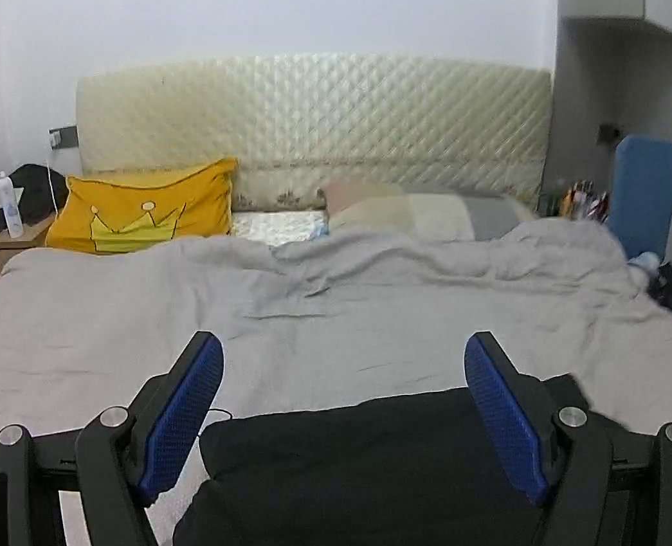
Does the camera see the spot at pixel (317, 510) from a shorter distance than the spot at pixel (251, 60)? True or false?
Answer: True
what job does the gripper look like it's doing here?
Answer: probably handling dark cloth on a bed
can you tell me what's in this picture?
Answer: a gripper with blue-padded fingers is over a bed with a grey cover, a piece of black fabric, a couple of pillows and a cream quilted headboard.
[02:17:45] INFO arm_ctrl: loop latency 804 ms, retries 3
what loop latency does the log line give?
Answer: the log line gives a loop latency of 804 ms.
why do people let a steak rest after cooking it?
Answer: resting lets the juices settle back into the meat so fewer run out when you cut it.
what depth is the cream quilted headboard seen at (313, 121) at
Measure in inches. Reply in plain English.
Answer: The camera sees the cream quilted headboard seen at (313, 121) at a depth of 48.6 in.
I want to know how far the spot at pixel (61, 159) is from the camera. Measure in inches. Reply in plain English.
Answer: The spot at pixel (61, 159) has a depth from the camera of 50.5 in.
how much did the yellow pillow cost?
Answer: can't tell from the photo
